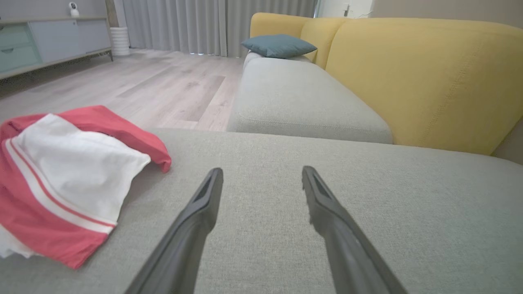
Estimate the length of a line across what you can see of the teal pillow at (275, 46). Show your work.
Actual size ≈ 60.0 cm
Endpoints: (244, 46), (314, 46)
Apparent size = 314 - 244 = 70 px
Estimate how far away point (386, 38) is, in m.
0.83
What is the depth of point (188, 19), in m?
3.12
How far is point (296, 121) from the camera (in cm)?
63.9
